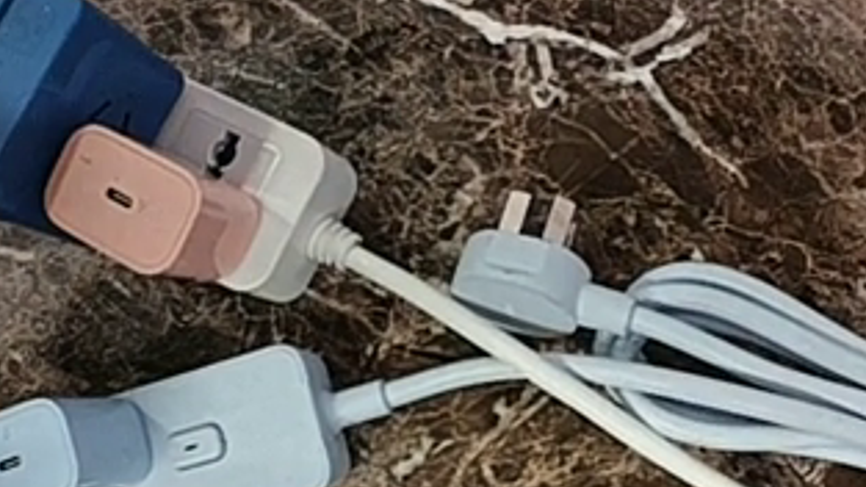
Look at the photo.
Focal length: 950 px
Operator: If the robot finishes with the white adapter at (302, 184) and moves on to the pink charger at (123, 197), is its sideways motion in the image to the left or right?
Robot: left
Operator: Which way would a fan aimed from the white adapter at (302, 184) at the pink charger at (123, 197) push the air, right or left as seen by the camera?
Robot: left
